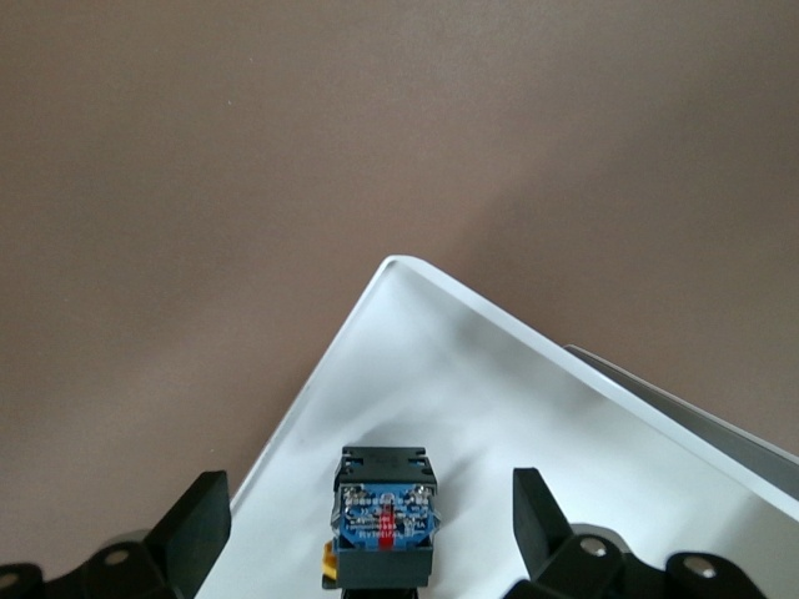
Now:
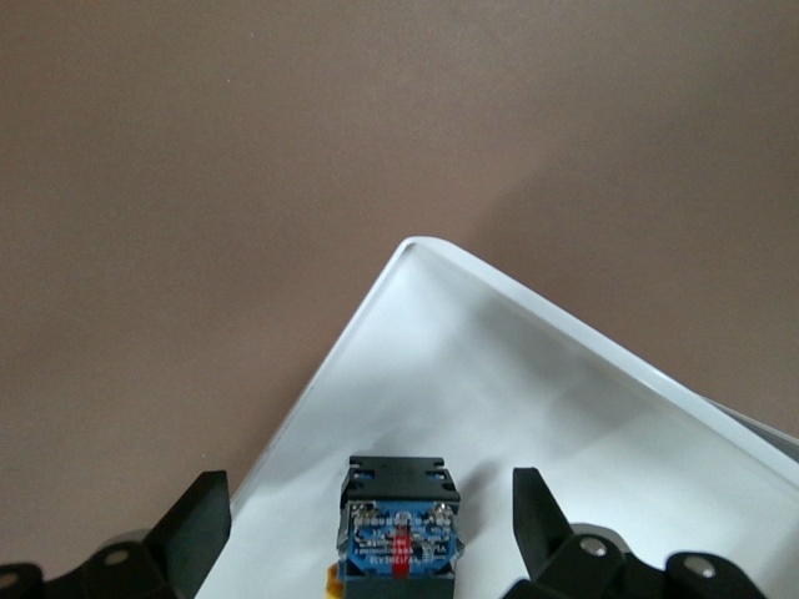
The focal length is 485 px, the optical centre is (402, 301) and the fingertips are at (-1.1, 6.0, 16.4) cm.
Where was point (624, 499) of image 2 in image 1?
[585, 482]
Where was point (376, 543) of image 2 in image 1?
[364, 520]
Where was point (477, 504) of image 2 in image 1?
[456, 489]
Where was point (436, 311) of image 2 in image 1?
[418, 319]
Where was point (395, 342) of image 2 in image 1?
[381, 347]
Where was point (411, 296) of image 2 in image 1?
[395, 306]
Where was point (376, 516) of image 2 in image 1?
[363, 497]
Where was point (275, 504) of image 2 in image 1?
[275, 492]
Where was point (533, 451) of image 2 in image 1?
[509, 443]
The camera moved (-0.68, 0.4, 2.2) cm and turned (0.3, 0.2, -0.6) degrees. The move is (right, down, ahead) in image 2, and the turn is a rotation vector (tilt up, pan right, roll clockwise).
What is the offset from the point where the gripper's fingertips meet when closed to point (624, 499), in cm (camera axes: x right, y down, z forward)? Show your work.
Match in image 1: (585, 482)
Lens distortion: small
With the camera's turn undone = (585, 482) rotated by (-0.3, -0.2, 0.6) degrees = (582, 487)
Shift in x = 582 - 624 = -42 px
Pixels from centre = 582 - 402 = 180 px
Depth = (focal length · move right - pixels from centre · move ahead) / shift = (485 · (-0.68) - 180 · 2.2) / (-42) = (-329.8 - 396) / (-42) = -725.8 / (-42) = 17.3 cm
Right of the camera ≈ 8.0 cm
Down from the camera ≈ 7.2 cm
From the fingertips = (right, down, depth) - fingertips = (8.0, 7.2, 17.3) - (-1.1, 6.0, 16.4) = (9.1, 1.2, 0.9) cm
Between the fingers? no
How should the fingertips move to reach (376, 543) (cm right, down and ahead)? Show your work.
Match in image 1: (364, 520)
Lens distortion: small
With the camera's turn undone = (364, 520) rotated by (-0.3, -0.2, 0.6) degrees = (360, 523)
Shift in y = 523 - 543 = -20 px
Pixels from centre = 523 - 301 = 222 px
Depth = (focal length · move down - pixels from centre · move ahead) / shift = (485 · 0.4 - 222 · 2.2) / (-20) = (194 - 488.4) / (-20) = -294.4 / (-20) = 14.7 cm
Right of the camera = (x - centre x) · depth / focal length = (376 - 402) · 14.7 / 485 = -0.8 cm
Down from the camera = (y - centre y) · depth / focal length = (543 - 301) · 14.7 / 485 = 7.3 cm
From the fingertips = (right, down, depth) - fingertips = (-0.8, 7.3, 14.7) - (-1.1, 6.0, 16.4) = (0.3, 1.3, -1.7) cm
Between the fingers? maybe
